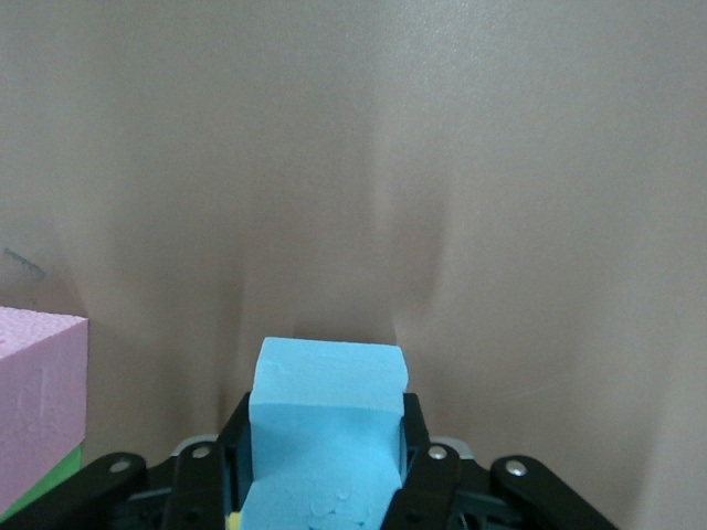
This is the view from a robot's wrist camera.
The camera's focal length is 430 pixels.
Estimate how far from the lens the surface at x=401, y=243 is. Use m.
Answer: Roughly 0.189 metres from the viewpoint.
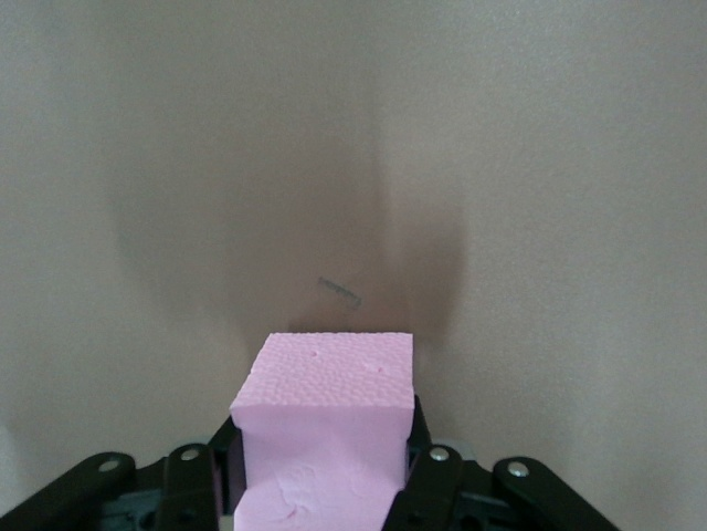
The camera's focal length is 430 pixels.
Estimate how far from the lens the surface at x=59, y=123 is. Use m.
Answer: Roughly 0.181 metres from the viewpoint.
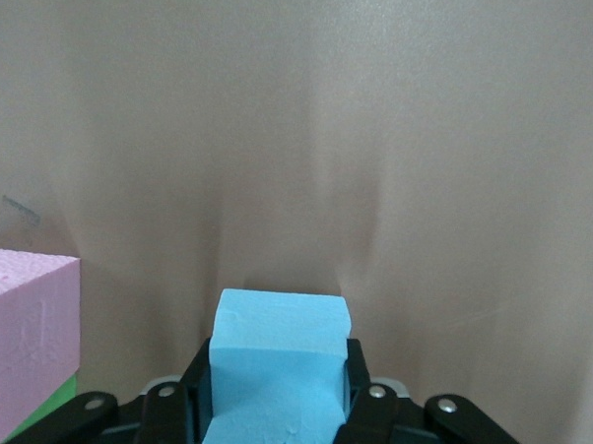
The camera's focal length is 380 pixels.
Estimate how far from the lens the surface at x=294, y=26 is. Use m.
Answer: Roughly 0.173 metres from the viewpoint.
